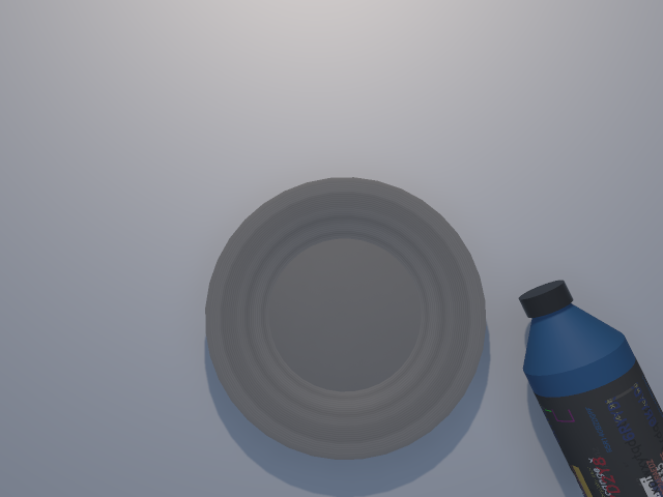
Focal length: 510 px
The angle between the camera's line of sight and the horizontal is 86°.
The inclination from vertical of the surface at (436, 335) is 67°.
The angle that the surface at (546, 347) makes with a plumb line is 31°.
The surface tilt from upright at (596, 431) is 57°.
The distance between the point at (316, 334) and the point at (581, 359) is 16.7 centimeters.
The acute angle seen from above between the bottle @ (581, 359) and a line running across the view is 65°.
